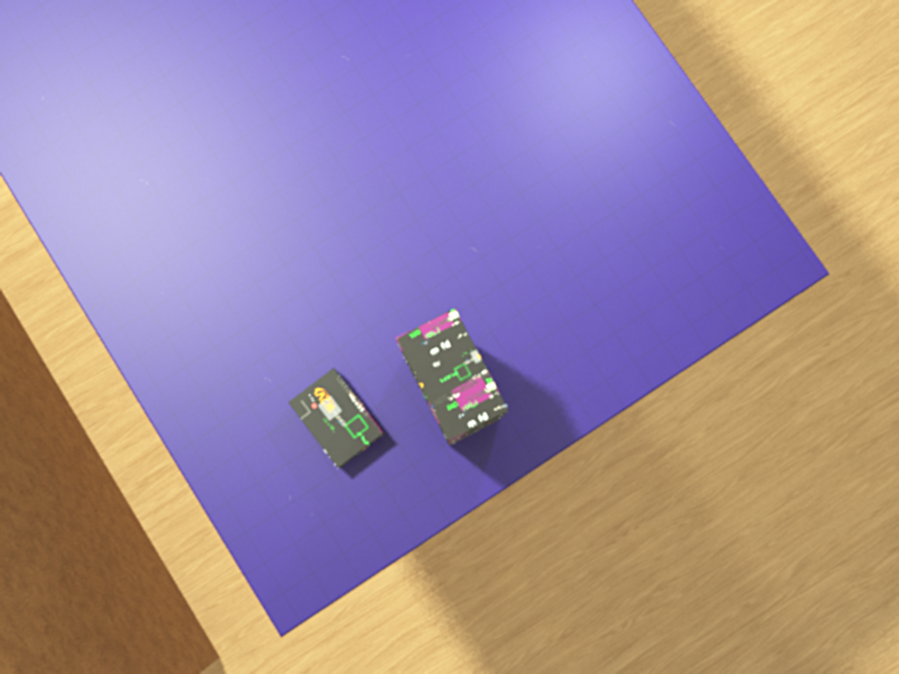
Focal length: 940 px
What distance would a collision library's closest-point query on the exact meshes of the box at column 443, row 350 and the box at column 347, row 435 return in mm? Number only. 56
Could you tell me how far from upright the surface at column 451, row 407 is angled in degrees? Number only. 90
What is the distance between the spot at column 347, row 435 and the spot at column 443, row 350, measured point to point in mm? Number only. 186
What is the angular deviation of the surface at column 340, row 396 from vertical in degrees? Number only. 90
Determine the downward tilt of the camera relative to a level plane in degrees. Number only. 82
